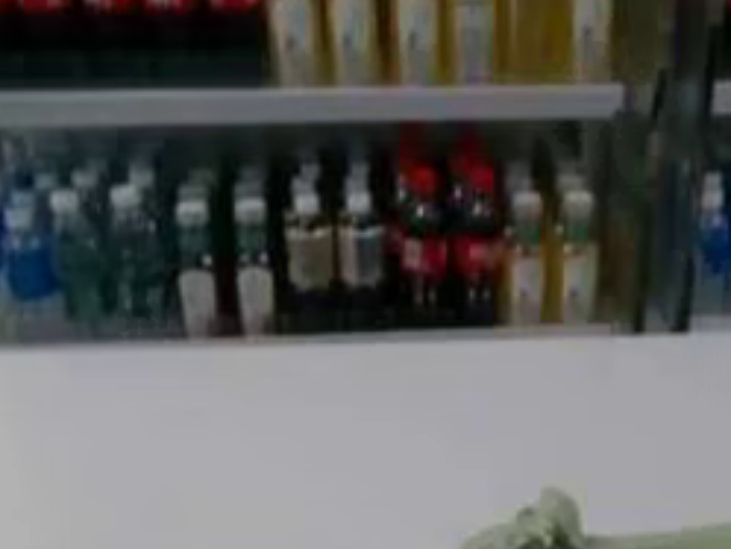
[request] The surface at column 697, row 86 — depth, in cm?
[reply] 111.3 centimetres
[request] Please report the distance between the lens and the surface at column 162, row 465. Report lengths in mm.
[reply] 377 millimetres
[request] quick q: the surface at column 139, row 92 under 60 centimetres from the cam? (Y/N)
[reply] N
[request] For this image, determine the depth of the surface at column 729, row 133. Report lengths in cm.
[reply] 143.5 centimetres
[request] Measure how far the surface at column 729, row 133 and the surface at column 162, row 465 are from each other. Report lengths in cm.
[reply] 126.6 centimetres
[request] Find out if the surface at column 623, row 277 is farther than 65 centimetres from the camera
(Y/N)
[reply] Y
